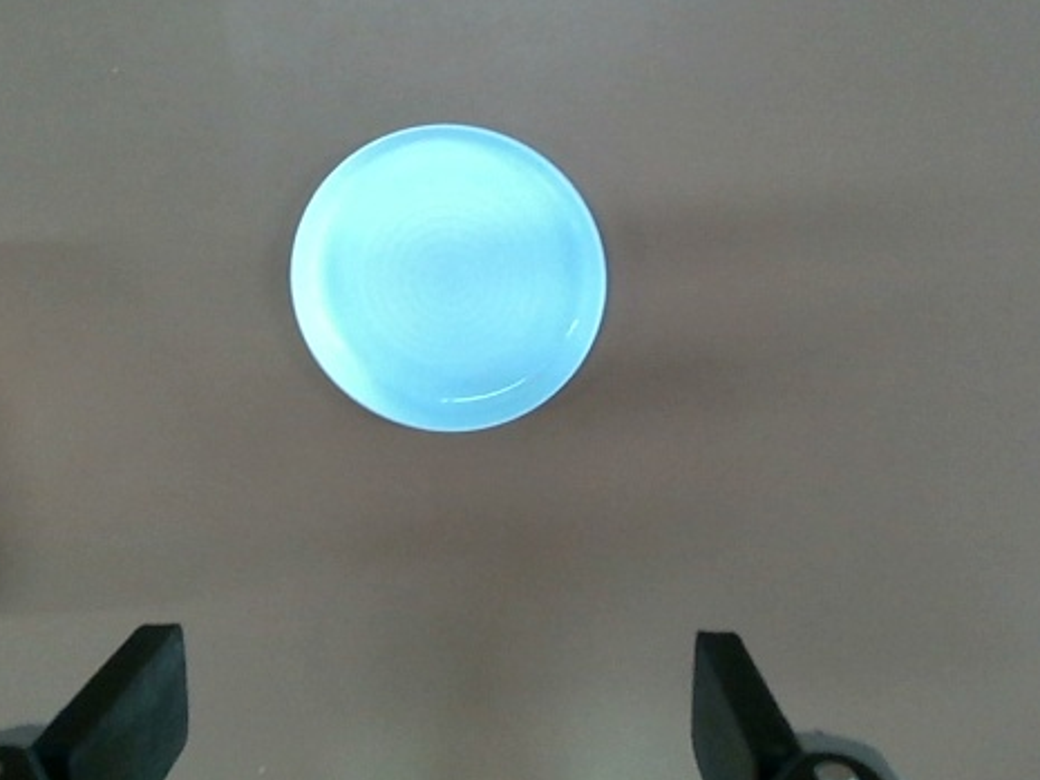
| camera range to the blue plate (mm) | 516 |
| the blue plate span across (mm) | 184 |
